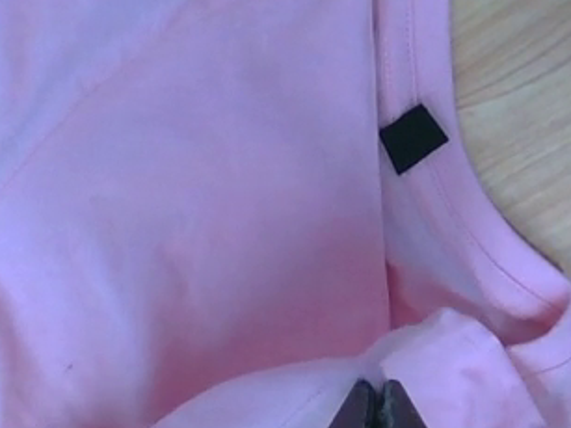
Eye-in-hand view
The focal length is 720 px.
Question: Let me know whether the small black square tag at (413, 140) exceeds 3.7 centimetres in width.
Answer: no

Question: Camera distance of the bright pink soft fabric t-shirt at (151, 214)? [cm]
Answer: Around 25.7 centimetres.

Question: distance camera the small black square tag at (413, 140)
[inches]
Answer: Approximately 9.5 inches.

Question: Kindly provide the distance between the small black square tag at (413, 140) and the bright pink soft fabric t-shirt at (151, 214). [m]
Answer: It comes to 0.097 metres.

